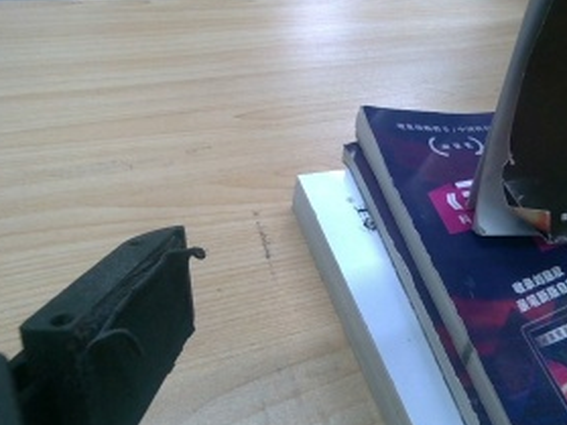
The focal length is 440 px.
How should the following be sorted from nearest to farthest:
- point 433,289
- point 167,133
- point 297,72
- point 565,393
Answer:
point 565,393
point 433,289
point 167,133
point 297,72

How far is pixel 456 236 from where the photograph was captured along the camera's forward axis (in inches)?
6.70

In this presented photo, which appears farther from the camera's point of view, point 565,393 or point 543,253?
point 543,253

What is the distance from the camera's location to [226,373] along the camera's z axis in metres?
0.166

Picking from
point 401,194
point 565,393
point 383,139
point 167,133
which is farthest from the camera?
point 167,133

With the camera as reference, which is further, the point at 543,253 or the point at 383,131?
the point at 383,131

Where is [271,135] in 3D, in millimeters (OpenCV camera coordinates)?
(-6, -45, 264)

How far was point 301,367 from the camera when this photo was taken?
16.8 centimetres

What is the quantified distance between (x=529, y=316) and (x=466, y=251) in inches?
1.29

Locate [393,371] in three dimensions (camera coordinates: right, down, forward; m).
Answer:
(0.037, 0.054, 0.146)

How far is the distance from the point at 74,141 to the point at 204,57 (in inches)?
4.50

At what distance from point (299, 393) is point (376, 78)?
236mm

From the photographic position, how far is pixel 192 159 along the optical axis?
0.247 meters

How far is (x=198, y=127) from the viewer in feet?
0.875

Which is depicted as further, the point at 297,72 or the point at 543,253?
the point at 297,72

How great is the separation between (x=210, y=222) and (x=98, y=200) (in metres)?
0.055

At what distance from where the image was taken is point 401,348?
0.151 meters

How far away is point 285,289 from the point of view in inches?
7.53

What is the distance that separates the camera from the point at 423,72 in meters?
0.330

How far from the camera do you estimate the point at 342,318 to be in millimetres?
179

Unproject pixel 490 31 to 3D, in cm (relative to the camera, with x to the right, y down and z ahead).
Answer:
(19.4, -17.0, 39.3)

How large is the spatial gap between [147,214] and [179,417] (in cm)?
9.8
